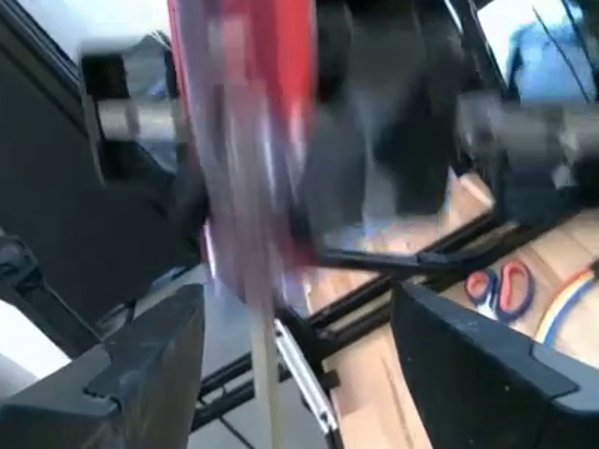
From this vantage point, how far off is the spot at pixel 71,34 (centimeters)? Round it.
239 cm
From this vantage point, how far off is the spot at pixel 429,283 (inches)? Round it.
26 in
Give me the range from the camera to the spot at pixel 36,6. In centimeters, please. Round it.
233 cm
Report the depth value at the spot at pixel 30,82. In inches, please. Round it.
17 in
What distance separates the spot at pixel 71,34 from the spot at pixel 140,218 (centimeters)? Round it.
103 cm
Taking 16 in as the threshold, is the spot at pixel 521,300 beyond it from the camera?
Yes
